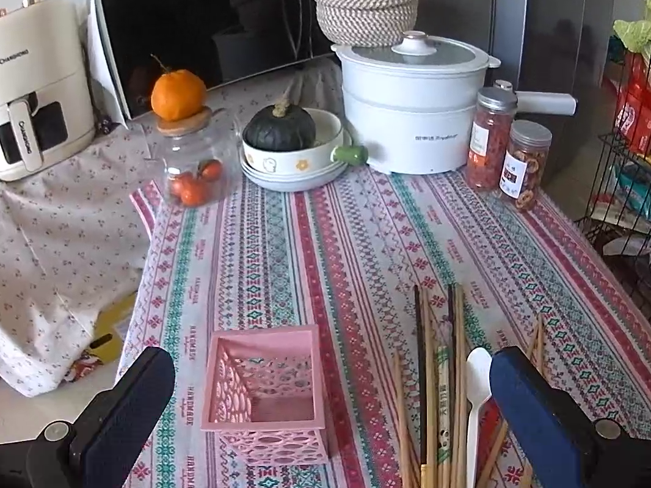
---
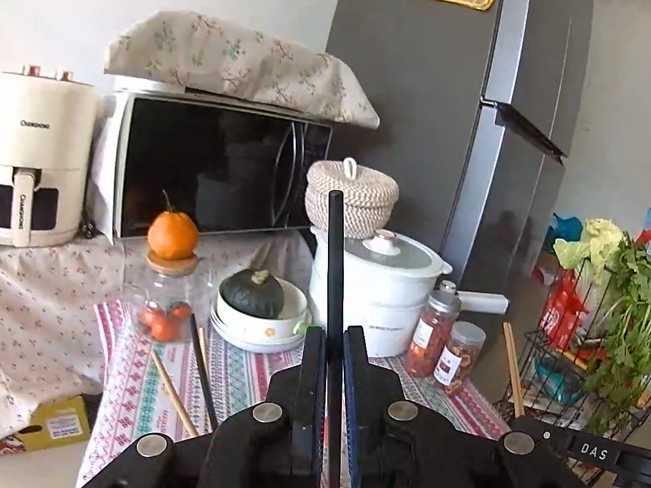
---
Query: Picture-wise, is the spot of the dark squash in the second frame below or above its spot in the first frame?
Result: Below.
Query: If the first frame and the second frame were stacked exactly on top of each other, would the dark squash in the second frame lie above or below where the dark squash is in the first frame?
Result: Below.
